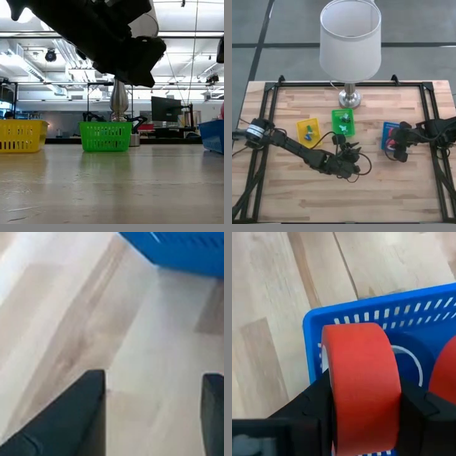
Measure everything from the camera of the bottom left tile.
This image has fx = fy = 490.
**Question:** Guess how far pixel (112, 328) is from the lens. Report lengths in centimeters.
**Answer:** about 31.0 cm

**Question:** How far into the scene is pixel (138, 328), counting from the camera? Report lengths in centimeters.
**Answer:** about 29.9 cm

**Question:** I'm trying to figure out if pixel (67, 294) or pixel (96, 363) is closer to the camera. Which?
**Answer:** pixel (96, 363)

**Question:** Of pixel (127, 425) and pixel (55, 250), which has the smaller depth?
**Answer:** pixel (127, 425)

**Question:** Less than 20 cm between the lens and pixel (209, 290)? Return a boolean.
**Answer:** false

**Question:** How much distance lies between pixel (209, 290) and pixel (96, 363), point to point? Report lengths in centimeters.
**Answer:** about 8.0 cm

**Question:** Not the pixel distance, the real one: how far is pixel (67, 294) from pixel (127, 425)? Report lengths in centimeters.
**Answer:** about 12.9 cm

